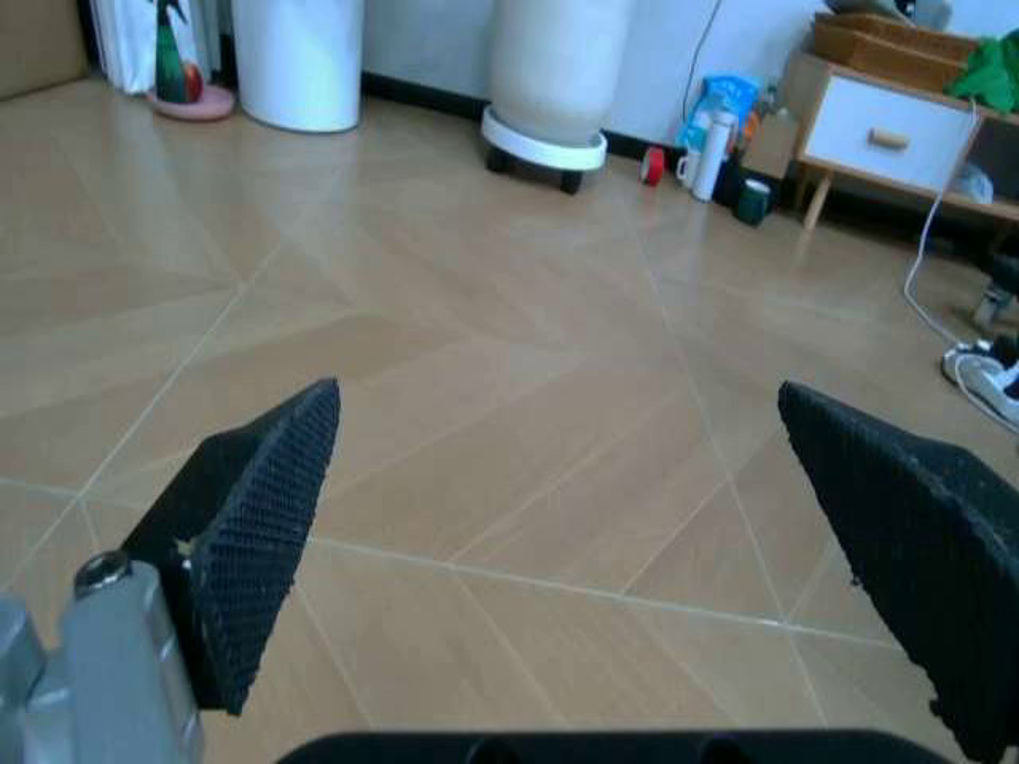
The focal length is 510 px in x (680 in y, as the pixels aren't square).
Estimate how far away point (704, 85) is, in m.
1.878
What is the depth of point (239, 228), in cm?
104.2
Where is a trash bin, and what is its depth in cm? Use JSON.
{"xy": [298, 46], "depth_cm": 141.4}
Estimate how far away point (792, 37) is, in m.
1.833
